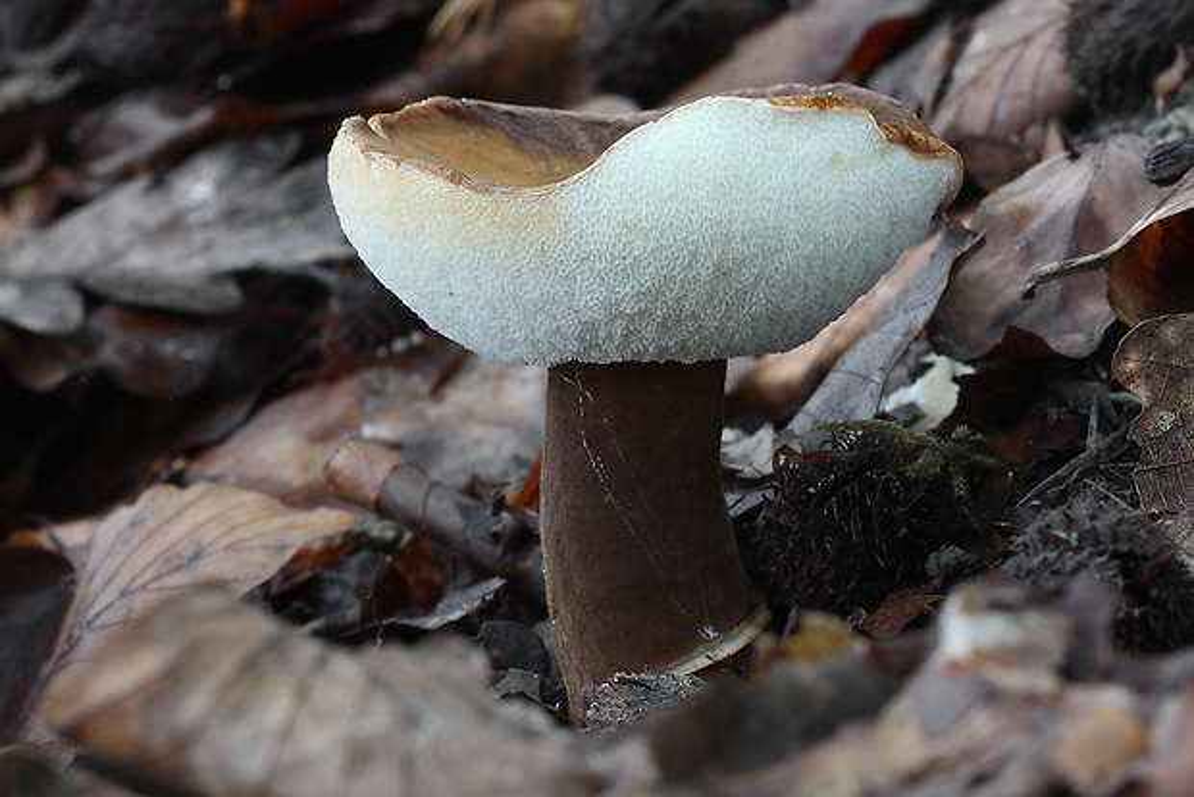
[INFO] length estimate for the mushroom cap: 2.7 inches
[INFO] the brown mushroom stem physical width: 0.9 inches
[INFO] the small branch near (440, 513) real width: 0.4 inches
[INFO] the brown mushroom stem or the small branch near (440, 513) farther away: the small branch
